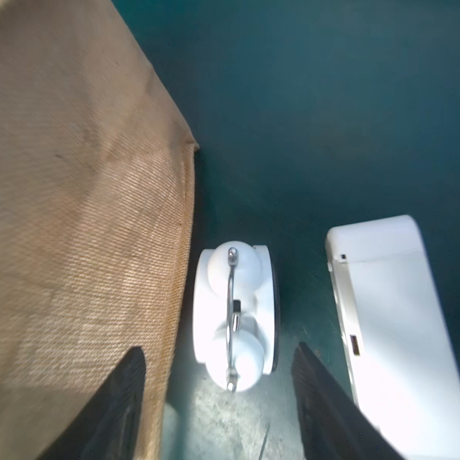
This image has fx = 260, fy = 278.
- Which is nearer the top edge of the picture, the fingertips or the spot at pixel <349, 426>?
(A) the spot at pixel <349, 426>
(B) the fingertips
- B
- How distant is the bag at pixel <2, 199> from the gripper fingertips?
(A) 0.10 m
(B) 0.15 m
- A
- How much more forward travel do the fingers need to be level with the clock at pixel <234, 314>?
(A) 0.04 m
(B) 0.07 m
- A
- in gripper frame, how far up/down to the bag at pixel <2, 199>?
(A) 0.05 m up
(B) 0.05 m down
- A
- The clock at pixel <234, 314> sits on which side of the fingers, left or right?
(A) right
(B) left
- A
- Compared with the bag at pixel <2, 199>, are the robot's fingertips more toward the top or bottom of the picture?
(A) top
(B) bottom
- B
